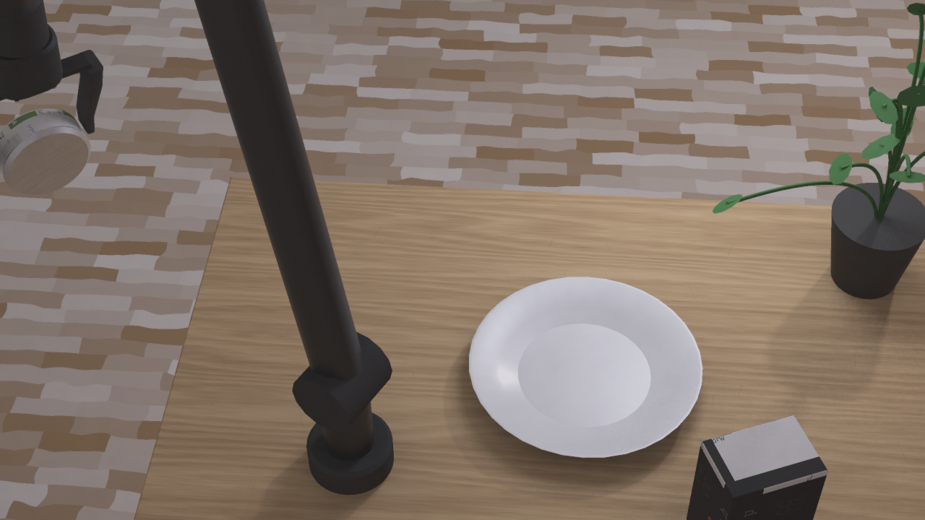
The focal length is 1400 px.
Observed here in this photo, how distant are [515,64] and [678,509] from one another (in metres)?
1.631

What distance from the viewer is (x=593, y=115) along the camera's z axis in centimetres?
270.9

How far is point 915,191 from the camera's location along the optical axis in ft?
8.387

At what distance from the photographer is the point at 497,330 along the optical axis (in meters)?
1.450

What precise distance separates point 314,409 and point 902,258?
0.625 metres

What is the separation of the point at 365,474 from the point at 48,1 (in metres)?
1.994

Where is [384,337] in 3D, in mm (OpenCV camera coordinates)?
(-82, 81, 1466)

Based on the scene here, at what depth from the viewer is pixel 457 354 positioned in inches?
57.05

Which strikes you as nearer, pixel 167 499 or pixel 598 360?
pixel 167 499

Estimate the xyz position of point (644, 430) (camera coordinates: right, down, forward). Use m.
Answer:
(0.177, 0.165, 1.363)

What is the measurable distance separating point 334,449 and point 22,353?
1.170 metres

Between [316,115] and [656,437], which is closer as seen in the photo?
[656,437]

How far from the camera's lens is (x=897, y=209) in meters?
1.461

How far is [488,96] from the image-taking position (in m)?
2.752

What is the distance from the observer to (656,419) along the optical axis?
1.372m

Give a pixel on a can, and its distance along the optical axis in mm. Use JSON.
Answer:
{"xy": [42, 151], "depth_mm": 1283}

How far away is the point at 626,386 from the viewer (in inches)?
55.64

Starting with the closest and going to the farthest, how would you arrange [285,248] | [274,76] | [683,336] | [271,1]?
1. [274,76]
2. [285,248]
3. [683,336]
4. [271,1]
